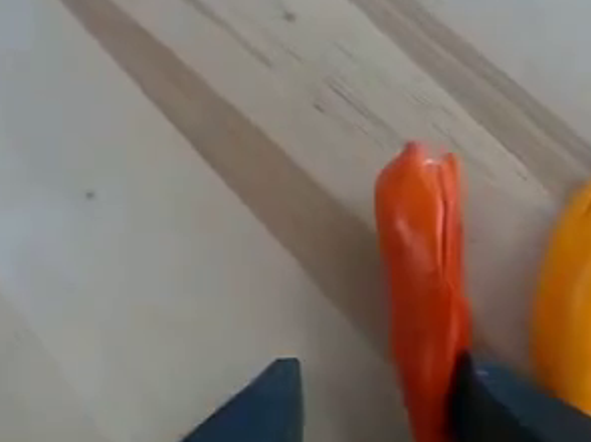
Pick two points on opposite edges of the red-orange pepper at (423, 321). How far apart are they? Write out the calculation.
Actual span ≈ 1.3 cm
Endpoints: (391, 324), (469, 319)
Span in pixels = √((469 - 391)² + (324 - 319)²) = 78 px
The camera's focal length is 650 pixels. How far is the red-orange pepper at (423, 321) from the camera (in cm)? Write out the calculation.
Depth = focal length · actual span / span in pixels = 650 · 1.3 / 78 = 10.8 cm
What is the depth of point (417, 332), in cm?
10.3
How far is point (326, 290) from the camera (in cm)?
11.5
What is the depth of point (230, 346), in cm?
11.3
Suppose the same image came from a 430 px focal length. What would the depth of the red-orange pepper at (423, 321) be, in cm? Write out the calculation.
Depth = focal length · actual span / span in pixels = 430 · 1.3 / 78 = 7.2 cm
